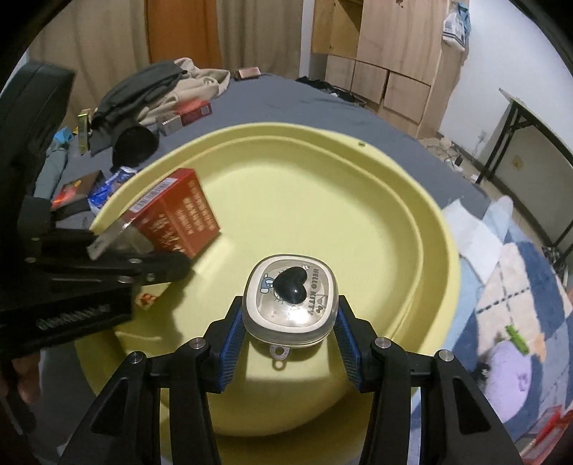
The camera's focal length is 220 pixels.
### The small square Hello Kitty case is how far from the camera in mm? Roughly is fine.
around 96 millimeters

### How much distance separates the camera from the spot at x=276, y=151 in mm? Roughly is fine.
around 209 millimeters

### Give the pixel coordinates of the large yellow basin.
x=412, y=229

